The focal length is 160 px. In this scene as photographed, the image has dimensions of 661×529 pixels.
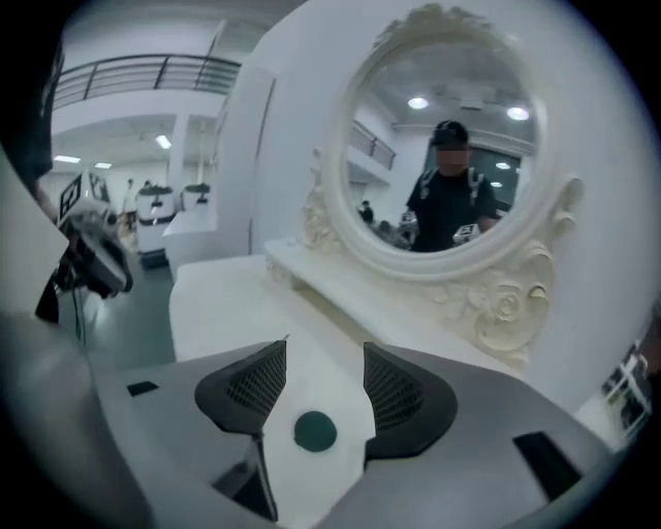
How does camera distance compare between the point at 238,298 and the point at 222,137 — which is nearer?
the point at 238,298

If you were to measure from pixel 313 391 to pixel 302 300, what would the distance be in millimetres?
242

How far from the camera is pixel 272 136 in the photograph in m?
0.739

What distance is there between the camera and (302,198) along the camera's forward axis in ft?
1.993

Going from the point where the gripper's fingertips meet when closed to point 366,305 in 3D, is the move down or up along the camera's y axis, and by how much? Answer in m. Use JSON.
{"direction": "down", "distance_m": 0.028}

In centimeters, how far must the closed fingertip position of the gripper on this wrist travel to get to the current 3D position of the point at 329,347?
22.0

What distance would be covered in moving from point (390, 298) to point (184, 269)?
639 millimetres

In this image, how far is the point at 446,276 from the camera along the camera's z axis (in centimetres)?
23.3

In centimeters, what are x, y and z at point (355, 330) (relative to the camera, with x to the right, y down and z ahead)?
(6.4, 15.5, 34.9)

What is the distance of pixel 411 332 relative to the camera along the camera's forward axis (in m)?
0.242

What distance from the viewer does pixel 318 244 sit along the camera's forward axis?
0.491 meters

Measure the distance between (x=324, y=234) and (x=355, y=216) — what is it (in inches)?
4.39

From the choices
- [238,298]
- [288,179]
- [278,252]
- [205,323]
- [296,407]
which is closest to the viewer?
[296,407]

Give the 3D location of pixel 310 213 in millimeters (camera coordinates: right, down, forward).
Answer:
(-59, -165, 490)

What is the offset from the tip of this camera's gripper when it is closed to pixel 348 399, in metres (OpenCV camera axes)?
(0.039, 0.161, 0.094)

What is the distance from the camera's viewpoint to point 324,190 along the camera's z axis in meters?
0.427

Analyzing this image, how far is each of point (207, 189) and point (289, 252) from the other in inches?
85.33

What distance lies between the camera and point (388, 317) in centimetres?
27.1

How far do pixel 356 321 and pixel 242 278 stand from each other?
0.382 meters

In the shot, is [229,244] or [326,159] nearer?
[326,159]

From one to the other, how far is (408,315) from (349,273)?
17.5 centimetres

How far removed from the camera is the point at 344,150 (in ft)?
1.279

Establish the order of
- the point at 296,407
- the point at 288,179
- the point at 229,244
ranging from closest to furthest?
1. the point at 296,407
2. the point at 288,179
3. the point at 229,244

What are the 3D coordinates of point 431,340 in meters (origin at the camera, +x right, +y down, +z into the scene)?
(0.178, 0.132, 0.226)

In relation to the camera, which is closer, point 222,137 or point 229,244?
point 222,137

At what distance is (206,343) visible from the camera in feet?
0.758

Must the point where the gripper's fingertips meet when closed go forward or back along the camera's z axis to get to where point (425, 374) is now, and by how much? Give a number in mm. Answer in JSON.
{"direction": "back", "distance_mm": 49}
